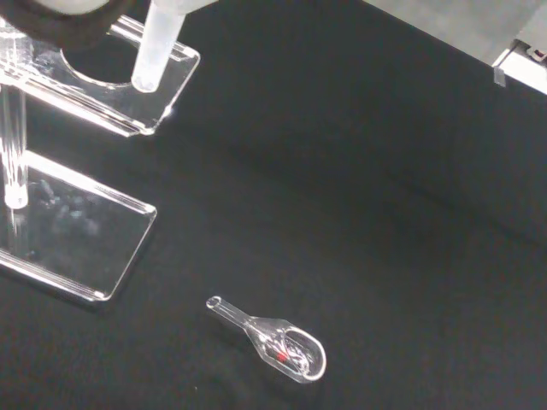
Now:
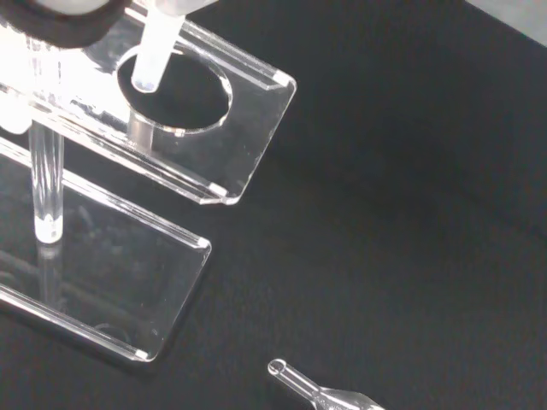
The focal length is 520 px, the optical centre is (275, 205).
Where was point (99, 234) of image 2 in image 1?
[59, 201]
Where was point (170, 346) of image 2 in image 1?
[123, 288]
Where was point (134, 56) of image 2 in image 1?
hidden
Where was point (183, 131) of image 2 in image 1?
[112, 86]
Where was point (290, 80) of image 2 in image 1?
[195, 54]
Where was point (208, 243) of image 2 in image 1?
[153, 209]
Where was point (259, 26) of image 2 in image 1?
[196, 33]
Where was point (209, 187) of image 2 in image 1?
[132, 122]
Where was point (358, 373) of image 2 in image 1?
[284, 307]
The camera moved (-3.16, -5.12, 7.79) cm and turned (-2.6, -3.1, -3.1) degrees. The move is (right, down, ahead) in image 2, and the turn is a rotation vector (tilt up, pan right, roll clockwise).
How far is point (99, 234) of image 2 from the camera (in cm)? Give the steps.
Match in image 1: (59, 201)
Lens distortion: small
With the camera's turn undone = (59, 201) rotated by (2.6, 3.1, 3.1) degrees = (92, 167)
Shift in y = 167 - 234 = -67 px
Pixels from centre = 167 - 205 = -38 px
Depth = (focal length * move down - pixels from centre * move ahead) / shift = (520 * (-5.12) - (-38) * 7.79) / (-67) = (-2662.4 - (-296.02)) / (-67) = -2366.38 / (-67) = 35.3 cm
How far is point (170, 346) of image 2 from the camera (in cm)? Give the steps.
Match in image 1: (123, 288)
Lens distortion: small
With the camera's turn undone = (123, 288) rotated by (2.6, 3.1, 3.1) degrees = (150, 256)
Shift in y = 256 - 346 = -90 px
Pixels from centre = 256 - 205 = 51 px
Depth = (focal length * move down - pixels from centre * move ahead) / shift = (520 * (-5.12) - 51 * 7.79) / (-90) = (-2662.4 - 397.29) / (-90) = -3059.69 / (-90) = 34.0 cm
